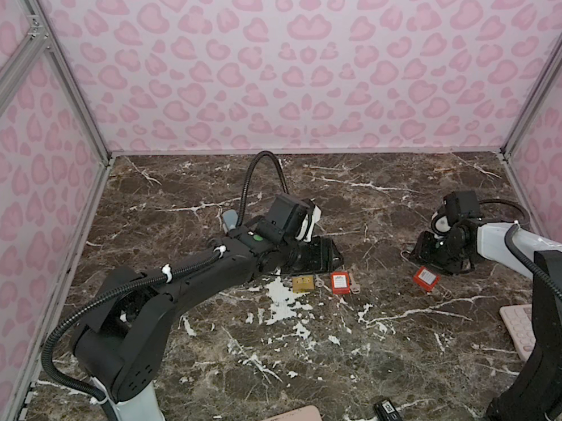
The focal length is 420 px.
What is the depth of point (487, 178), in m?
1.171
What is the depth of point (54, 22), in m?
0.960
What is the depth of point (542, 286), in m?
0.522
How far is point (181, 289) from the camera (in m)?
0.512
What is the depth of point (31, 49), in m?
0.886
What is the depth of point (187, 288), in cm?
51.8
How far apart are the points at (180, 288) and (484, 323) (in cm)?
69.8
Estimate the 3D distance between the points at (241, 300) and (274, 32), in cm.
62.1
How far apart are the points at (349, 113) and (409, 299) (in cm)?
51.9
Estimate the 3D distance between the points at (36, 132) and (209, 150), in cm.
45.6
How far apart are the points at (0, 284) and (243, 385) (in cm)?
52.1
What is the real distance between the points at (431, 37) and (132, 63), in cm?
72.2
